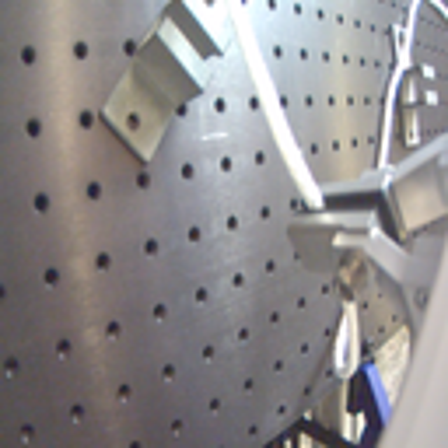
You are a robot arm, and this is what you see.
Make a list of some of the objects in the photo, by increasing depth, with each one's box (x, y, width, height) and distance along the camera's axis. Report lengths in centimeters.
- metal bracket: [102, 0, 126, 161], 16.2 cm
- blue object: [350, 364, 42, 84], 26.5 cm
- metal bracket: [399, 63, 39, 84], 32.9 cm

